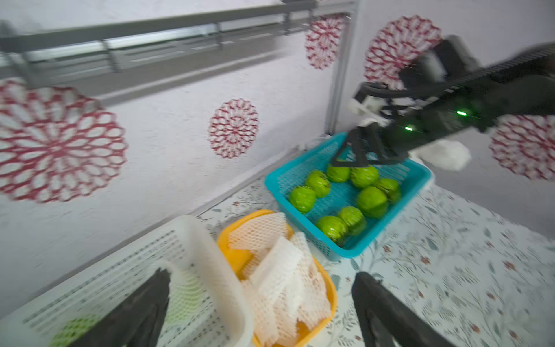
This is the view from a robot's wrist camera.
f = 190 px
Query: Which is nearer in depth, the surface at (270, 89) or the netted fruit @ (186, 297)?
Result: The surface at (270, 89) and the netted fruit @ (186, 297) differ in depth, and the closer of them is the netted fruit @ (186, 297).
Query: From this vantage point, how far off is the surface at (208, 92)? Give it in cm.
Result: The depth of the surface at (208, 92) is 45.4 cm.
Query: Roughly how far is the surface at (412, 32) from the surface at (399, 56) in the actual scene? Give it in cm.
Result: In the real scene, the surface at (412, 32) and the surface at (399, 56) are separated by 5.7 cm, point to point.
